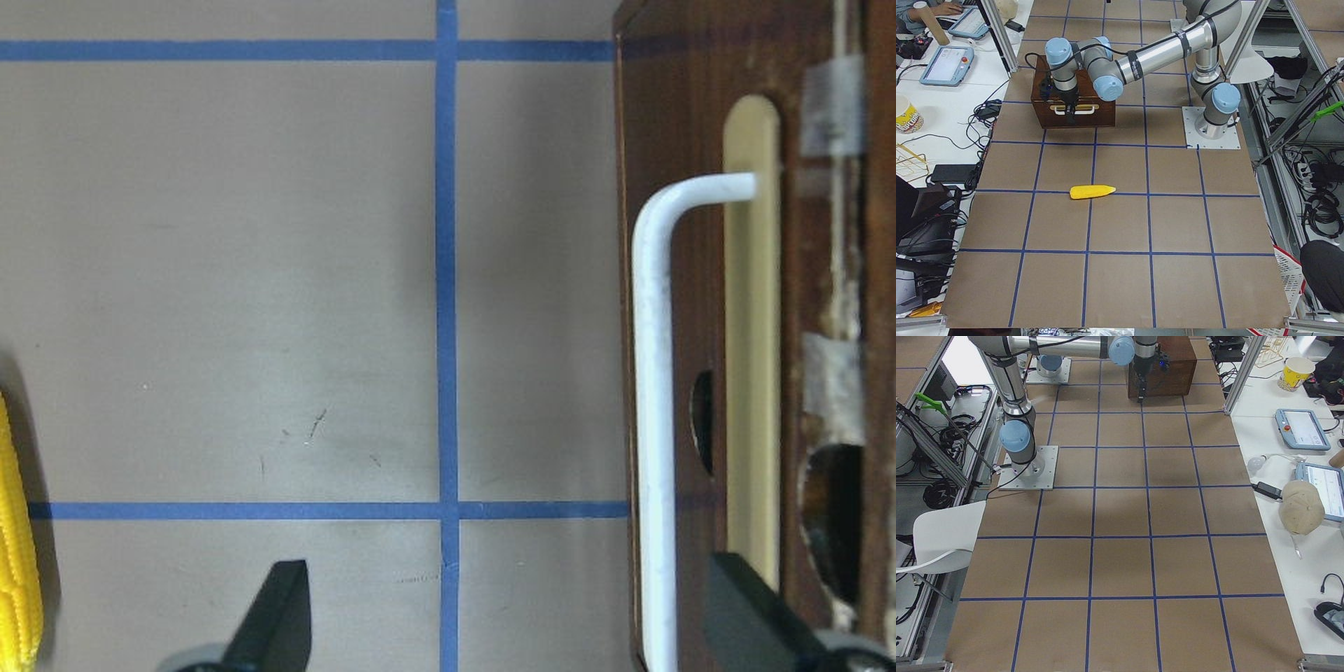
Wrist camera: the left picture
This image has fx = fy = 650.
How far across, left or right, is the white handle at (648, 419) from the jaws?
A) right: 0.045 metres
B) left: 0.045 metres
A)
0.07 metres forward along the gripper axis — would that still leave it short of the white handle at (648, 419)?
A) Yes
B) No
B)
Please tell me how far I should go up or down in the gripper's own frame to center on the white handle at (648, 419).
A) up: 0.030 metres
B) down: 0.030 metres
A)
